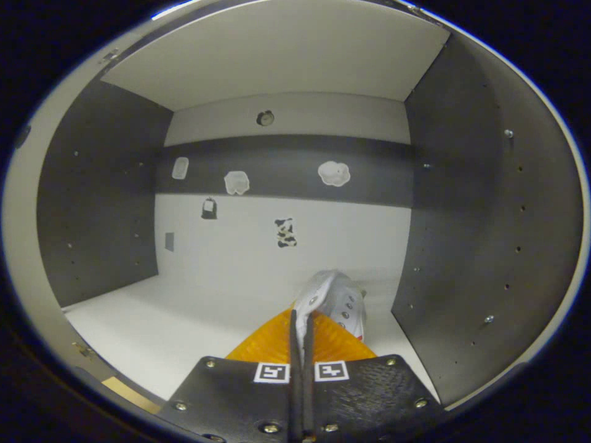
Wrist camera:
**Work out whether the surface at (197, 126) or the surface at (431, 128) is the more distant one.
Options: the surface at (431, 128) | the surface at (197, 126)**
the surface at (197, 126)

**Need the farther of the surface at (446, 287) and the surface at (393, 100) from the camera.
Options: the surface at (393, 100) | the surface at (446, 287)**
the surface at (393, 100)

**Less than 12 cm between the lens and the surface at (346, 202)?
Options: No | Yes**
No

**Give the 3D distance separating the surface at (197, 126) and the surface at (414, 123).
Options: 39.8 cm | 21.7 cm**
39.8 cm

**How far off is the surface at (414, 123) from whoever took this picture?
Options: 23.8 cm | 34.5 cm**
23.8 cm

